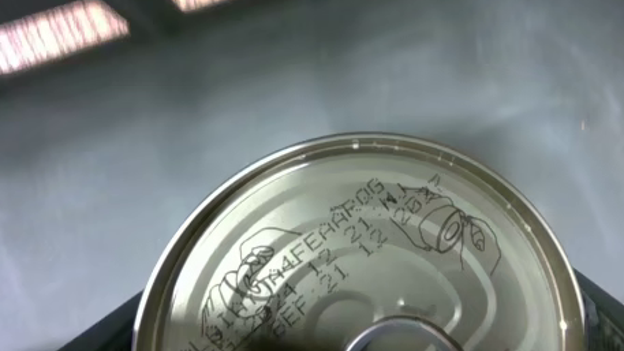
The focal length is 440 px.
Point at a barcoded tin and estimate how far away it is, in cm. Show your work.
Pixel: (366, 228)
Edges: (161, 257), (564, 257)
Size in the image = 564 − 161 = 403 px
True size ≈ 7.4 cm
Distance = focal length × true size ÷ size in the image = 440 × 7.4 ÷ 403 = 8.1 cm
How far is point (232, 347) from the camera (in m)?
0.076
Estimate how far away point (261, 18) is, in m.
0.100
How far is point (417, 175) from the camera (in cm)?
8.4
